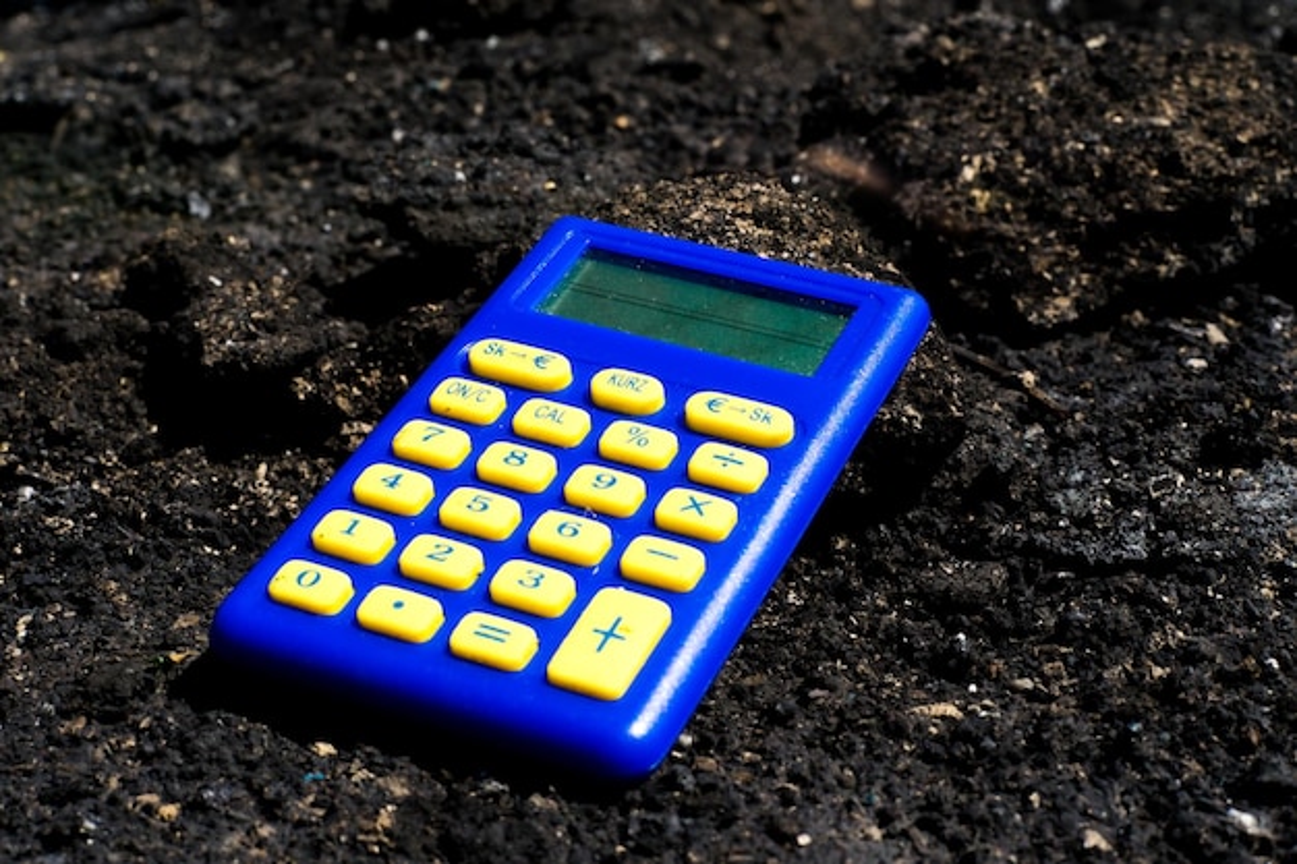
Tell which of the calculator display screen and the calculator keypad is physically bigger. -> The calculator keypad comes out bigger.
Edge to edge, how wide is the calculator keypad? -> Around 4.6 cm across.
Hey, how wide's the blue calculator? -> I'd put it at 5.4 cm.
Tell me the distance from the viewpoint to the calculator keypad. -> It's roughly 38.4 cm from the lens.
